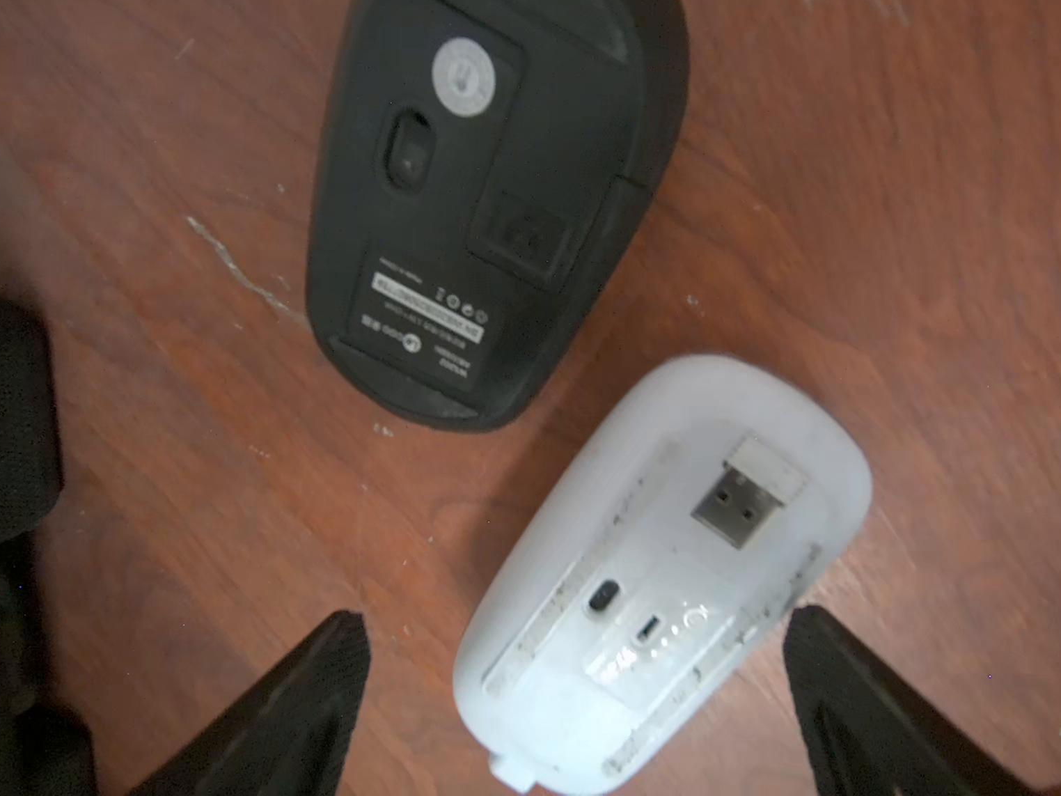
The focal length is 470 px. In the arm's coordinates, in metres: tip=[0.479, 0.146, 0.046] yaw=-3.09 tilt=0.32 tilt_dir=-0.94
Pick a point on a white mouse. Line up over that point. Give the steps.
White mouse: at (711, 498)
Going straight down, the gripper lands at: (592, 598)
Gap right in the picture ≈ 0.024 m
Gap up in the picture ≈ 0.025 m
Picture right, in the arm's axes = (cos(yaw), sin(yaw)) = (cos(-3.09), sin(-3.09)) = (-0.999, -0.052)
Picture up, in the arm's axes = (-sin(yaw), cos(yaw)) = (0.052, -0.999)
Move = gap right × picture right + gap up × picture up = 0.024 × (-0.999, -0.052) + 0.025 × (0.052, -0.999) = (-0.023, -0.026) m
New position = tip + move = (0.479, 0.146) + (-0.023, -0.026) = (0.456, 0.120) m
Distance to move = √((-0.023)² + (-0.026)²) = 0.035 m
Lined up already (within 0.02 m)? 0.035 ≥ 0.02, so no
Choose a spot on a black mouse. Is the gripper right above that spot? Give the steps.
Black mouse: at (507, 104)
Going straight down, the gripper lands at: (592, 598)
Gap right in the picture ≈ -0.016 m
Gap up in the picture ≈ 0.096 m
Picture right, in the arm's axes = (cos(yaw), sin(yaw)) = (cos(-3.09), sin(-3.09)) = (-0.999, -0.052)
Picture up, in the arm's axes = (-sin(yaw), cos(yaw)) = (0.052, -0.999)
Move = gap right × picture right + gap up × picture up = -0.016 × (-0.999, -0.052) + 0.096 × (0.052, -0.999) = (0.021, -0.095) m
New position = tip + move = (0.479, 0.146) + (0.021, -0.095) = (0.500, 0.051) m
Distance to move = √(0.021² + (-0.095)²) = 0.097 m
Lined up (within 0.02 m)? 0.097 ≥ 0.02, so no
